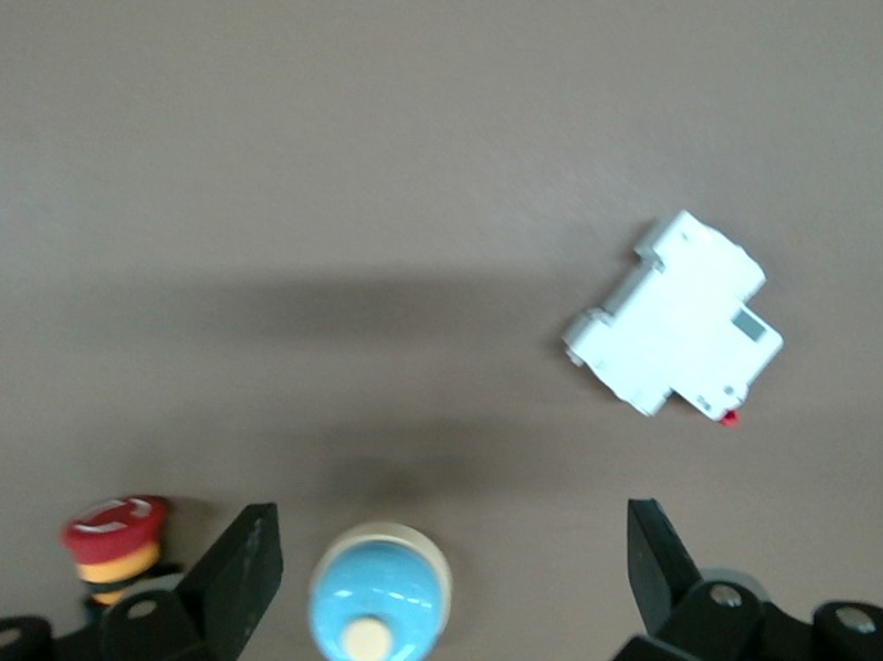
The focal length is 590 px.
fingertip-to-red-capped button at column 116, row 527 distance ... 7.2 inches
